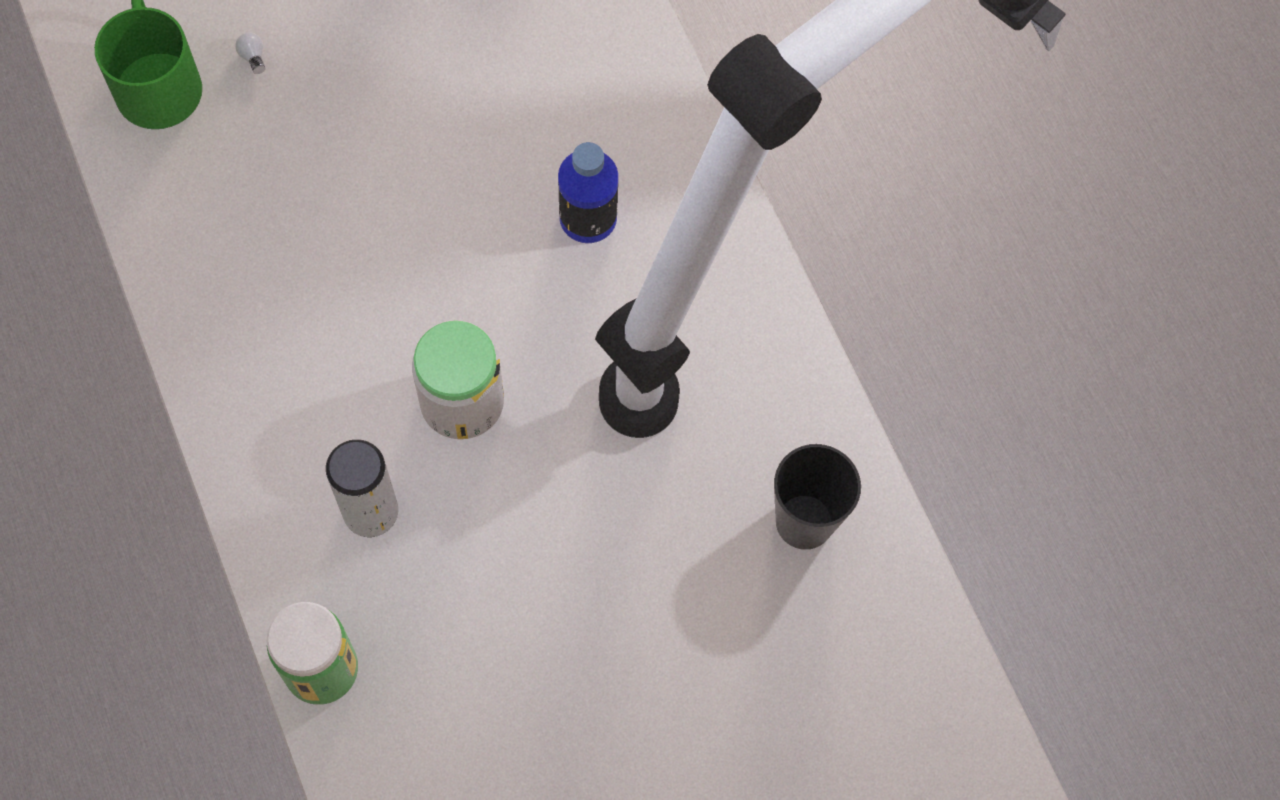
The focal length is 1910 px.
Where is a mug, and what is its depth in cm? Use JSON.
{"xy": [148, 58], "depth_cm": 198.4}
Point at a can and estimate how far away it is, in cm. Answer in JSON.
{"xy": [362, 487], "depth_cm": 168.5}
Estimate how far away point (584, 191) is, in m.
1.83
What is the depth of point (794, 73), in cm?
142.4
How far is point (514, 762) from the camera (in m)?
1.74
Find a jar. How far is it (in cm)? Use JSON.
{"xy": [458, 380], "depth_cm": 174.5}
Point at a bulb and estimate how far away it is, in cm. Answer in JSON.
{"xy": [251, 51], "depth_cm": 196.8}
